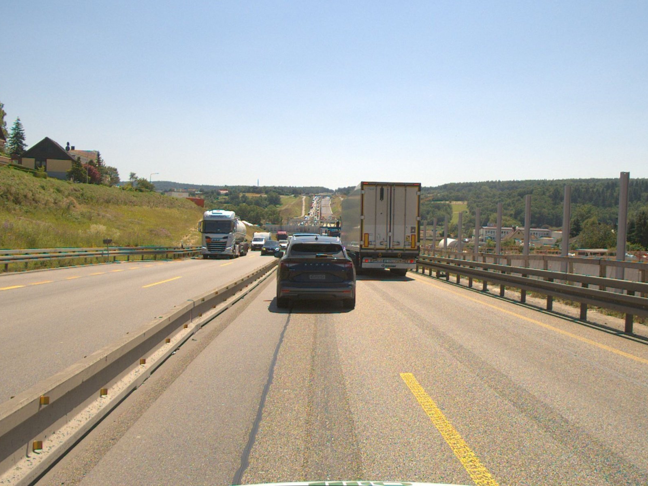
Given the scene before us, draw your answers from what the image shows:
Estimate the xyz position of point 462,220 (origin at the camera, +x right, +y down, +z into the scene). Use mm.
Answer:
(10036, -1585, 47312)

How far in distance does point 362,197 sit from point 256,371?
20.3 metres

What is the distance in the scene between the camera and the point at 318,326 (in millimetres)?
11783

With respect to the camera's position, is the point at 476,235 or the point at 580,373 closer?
the point at 580,373

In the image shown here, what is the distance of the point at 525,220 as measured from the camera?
106ft

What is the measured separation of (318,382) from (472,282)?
20147mm

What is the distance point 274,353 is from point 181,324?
1.74 meters

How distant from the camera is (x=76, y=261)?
119 feet

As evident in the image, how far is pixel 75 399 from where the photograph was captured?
5.00 meters

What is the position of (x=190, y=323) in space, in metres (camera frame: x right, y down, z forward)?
(-2.17, 1.25, 10.62)

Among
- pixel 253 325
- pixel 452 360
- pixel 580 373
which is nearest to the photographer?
pixel 580 373

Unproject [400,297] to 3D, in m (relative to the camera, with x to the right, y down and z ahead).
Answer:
(2.15, 1.46, 18.26)

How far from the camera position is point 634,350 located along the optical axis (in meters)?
9.72

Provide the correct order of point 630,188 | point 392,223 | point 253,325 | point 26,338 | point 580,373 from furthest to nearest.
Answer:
point 392,223 > point 630,188 > point 253,325 > point 26,338 > point 580,373

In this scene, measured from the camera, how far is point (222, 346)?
9633mm

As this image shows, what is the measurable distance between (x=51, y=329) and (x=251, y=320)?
11.7 ft

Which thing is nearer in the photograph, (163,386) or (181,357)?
(163,386)

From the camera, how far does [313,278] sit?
45.7 feet

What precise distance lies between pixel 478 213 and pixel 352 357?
35065mm

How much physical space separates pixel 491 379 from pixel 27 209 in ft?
251

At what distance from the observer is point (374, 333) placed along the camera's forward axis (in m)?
11.0

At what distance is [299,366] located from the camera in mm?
8056

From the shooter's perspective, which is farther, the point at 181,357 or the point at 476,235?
the point at 476,235
